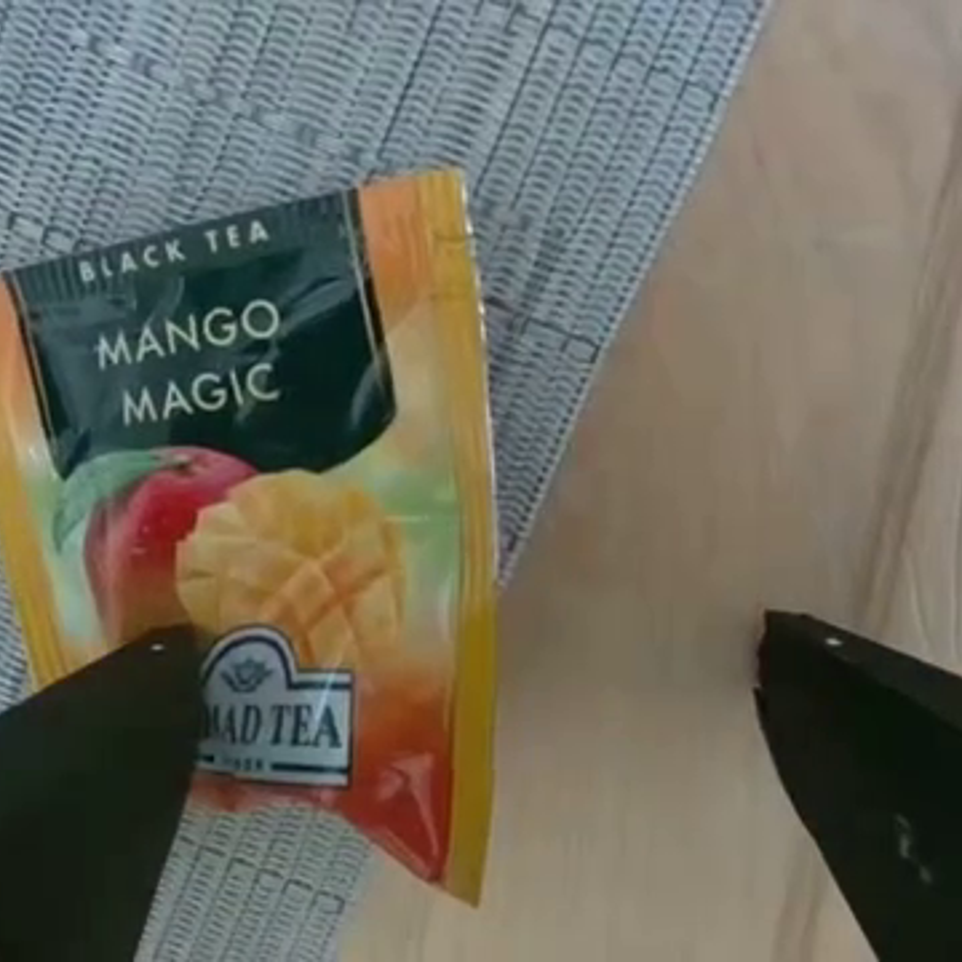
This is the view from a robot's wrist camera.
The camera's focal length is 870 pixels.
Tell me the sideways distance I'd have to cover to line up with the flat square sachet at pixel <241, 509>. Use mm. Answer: Left by 26mm.
